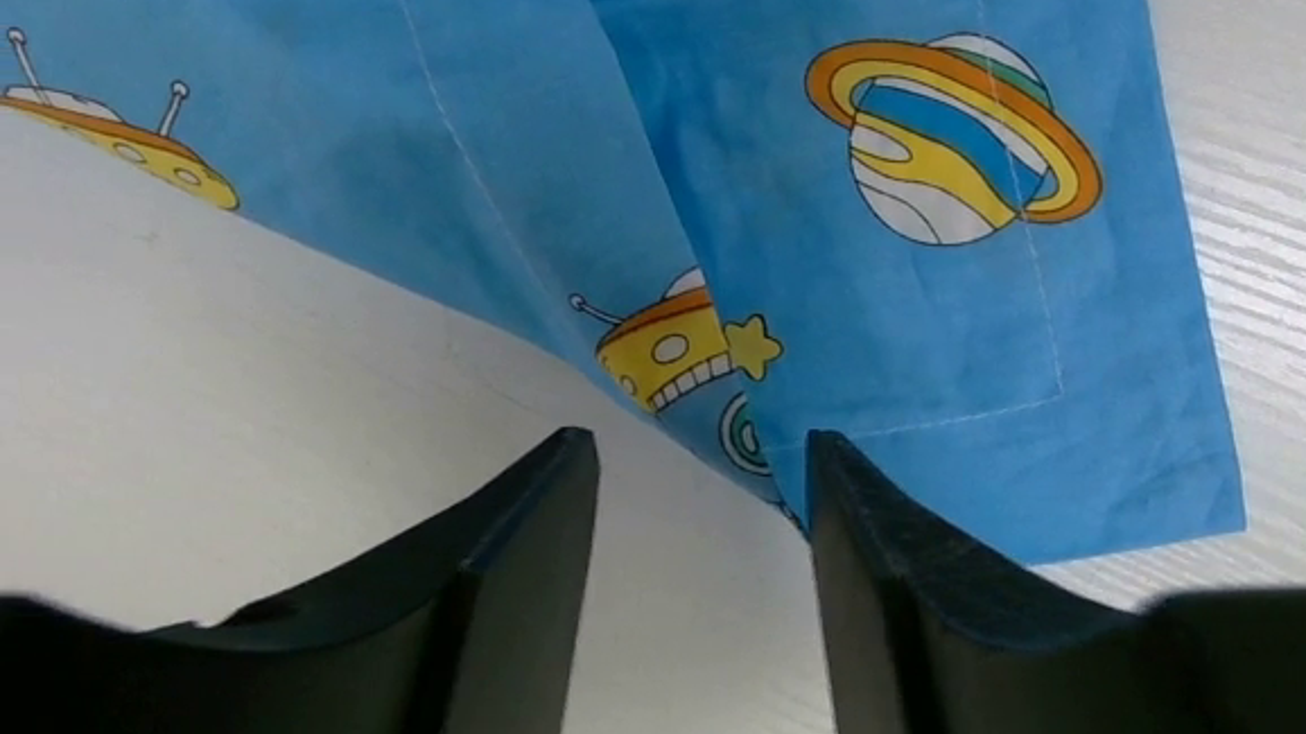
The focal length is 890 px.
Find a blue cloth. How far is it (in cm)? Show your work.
Location: (746, 98)
Endpoints: (157, 178), (1176, 178)
Apparent size = 1176 − 157 = 1019 px
Actual size ≈ 18.4 cm
Distance from the camera = focal length × actual size ÷ apparent size = 890 × 18.4 ÷ 1019 = 16.1 cm
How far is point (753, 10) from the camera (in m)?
0.162
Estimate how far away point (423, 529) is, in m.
0.099
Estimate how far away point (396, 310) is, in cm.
19.2
